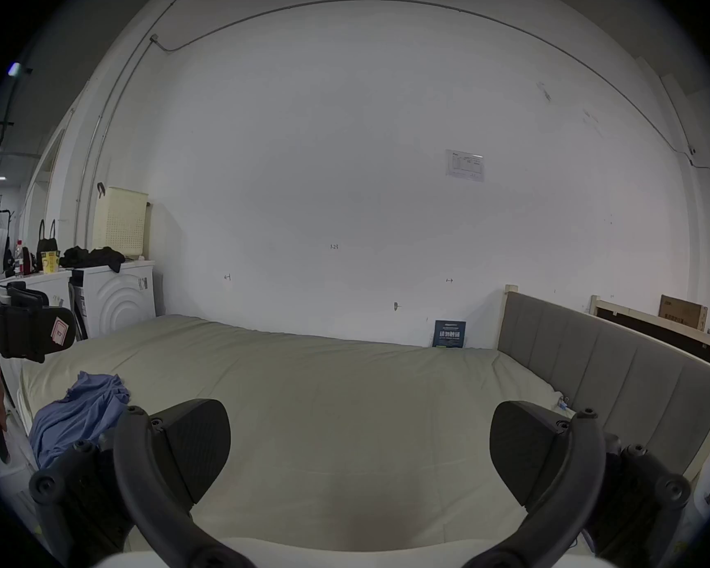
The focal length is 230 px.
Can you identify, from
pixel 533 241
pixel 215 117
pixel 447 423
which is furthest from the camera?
pixel 215 117

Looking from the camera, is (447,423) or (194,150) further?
(194,150)

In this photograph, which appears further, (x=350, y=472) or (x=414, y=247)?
(x=414, y=247)

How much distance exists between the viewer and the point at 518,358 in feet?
2.718

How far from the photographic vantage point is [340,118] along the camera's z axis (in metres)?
1.101

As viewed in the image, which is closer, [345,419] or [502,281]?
[345,419]

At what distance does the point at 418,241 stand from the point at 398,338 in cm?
51.8

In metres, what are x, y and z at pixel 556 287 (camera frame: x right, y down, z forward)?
(1.228, 0.011, 1.074)

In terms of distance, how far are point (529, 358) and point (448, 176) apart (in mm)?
965

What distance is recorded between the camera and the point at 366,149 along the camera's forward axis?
1113 mm

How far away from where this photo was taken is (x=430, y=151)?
108.2cm

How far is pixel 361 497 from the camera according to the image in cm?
30.3

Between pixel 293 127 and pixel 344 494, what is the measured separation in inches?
61.76

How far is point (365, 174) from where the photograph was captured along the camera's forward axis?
1.130 metres

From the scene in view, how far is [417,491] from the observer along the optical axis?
314 mm

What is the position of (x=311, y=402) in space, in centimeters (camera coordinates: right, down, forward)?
(-12.4, 33.5, 59.9)

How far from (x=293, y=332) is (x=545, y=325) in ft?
3.981

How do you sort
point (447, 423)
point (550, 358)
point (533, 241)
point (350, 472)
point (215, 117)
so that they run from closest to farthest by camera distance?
1. point (350, 472)
2. point (447, 423)
3. point (550, 358)
4. point (533, 241)
5. point (215, 117)

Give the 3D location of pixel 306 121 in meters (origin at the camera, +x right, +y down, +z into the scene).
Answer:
(-0.281, -0.934, 1.122)

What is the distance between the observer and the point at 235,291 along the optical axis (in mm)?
1265

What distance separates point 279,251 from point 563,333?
1.338 metres

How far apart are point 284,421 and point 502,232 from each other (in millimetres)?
1303

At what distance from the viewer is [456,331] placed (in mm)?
1170
